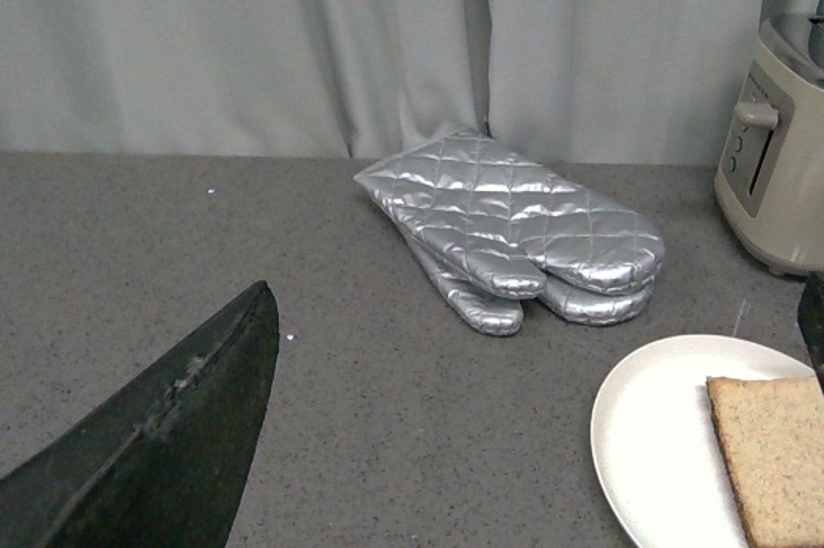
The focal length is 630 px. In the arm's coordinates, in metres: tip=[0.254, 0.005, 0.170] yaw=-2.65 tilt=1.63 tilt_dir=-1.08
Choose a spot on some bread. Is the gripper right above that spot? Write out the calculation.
Bread: pixel (802, 497)
Spot straight below the gripper: below the picture
Error right in the picture ≈ 0.185 m
Error up in the picture ≈ 0.151 m
Picture right, in the arm's axes = (cos(yaw), sin(yaw)) = (cos(-2.65), sin(-2.65)) = (-0.882, -0.472)
Picture up, in the arm's axes = (-sin(yaw), cos(yaw)) = (0.472, -0.882)
Move = error right × picture right + error up × picture up = 0.185 × (-0.882, -0.472) + 0.151 × (0.472, -0.882) = (-0.092, -0.221) m
Target = tip + move = (0.254, 0.005) + (-0.092, -0.221) = (0.162, -0.216) m
Length of the move = √((-0.092)² + (-0.221)²) = 0.239 m
Lined up (within 0.02 m)? 0.239 ≥ 0.02, so no
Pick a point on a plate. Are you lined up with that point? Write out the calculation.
Plate: pixel (658, 465)
Spot straight below the gripper: below the picture
Error right in the picture ≈ 0.113 m
Error up in the picture ≈ 0.182 m
Picture right, in the arm's axes = (cos(yaw), sin(yaw)) = (cos(-2.65), sin(-2.65)) = (-0.882, -0.472)
Picture up, in the arm's axes = (-sin(yaw), cos(yaw)) = (0.472, -0.882)
Move = error right × picture right + error up × picture up = 0.113 × (-0.882, -0.472) + 0.182 × (0.472, -0.882) = (-0.014, -0.214) m
Target = tip + move = (0.254, 0.005) + (-0.014, -0.214) = (0.240, -0.209) m
Length of the move = √((-0.014)² + (-0.214)²) = 0.214 m
Lined up (within 0.02 m)? 0.214 ≥ 0.02, so no
